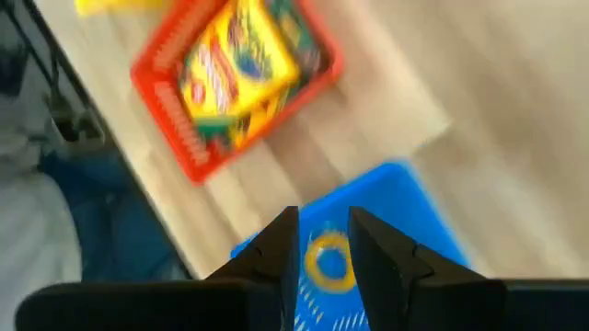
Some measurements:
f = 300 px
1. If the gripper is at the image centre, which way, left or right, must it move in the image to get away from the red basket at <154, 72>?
right
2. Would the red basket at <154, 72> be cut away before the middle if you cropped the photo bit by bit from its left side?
yes
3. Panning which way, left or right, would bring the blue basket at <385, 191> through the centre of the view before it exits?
right
